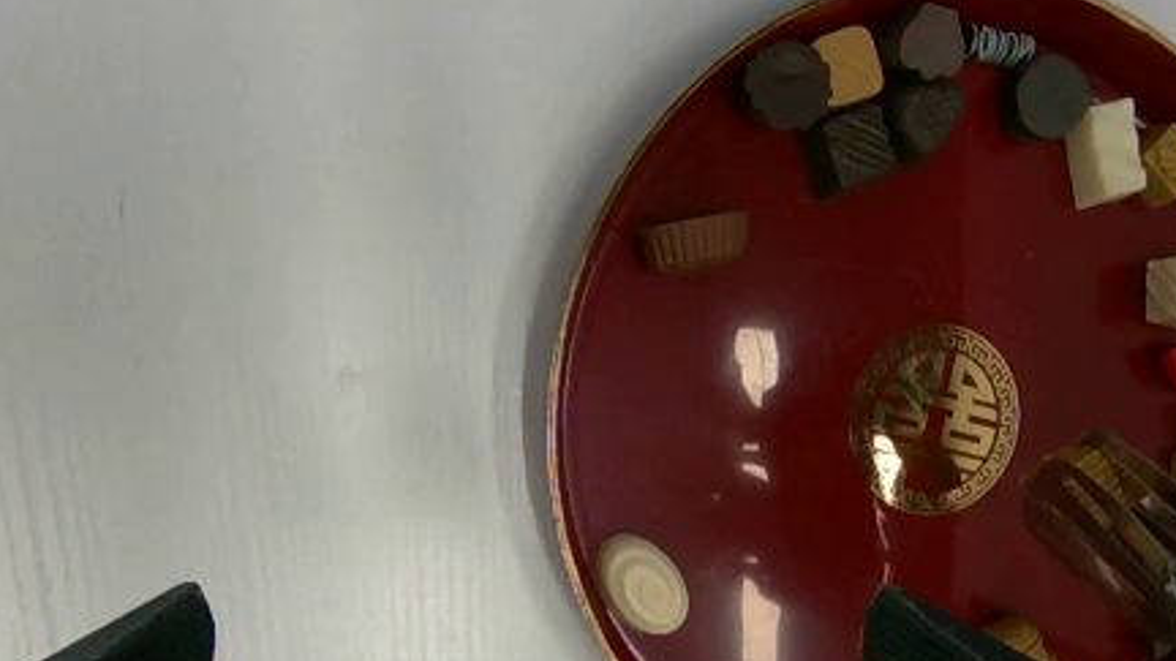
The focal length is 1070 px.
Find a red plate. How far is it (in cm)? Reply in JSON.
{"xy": [700, 384], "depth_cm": 36.6}
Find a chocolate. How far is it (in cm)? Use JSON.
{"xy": [785, 82], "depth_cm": 34.2}
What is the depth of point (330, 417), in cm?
34.2
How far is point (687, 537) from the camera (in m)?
0.37
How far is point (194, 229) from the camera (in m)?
0.33
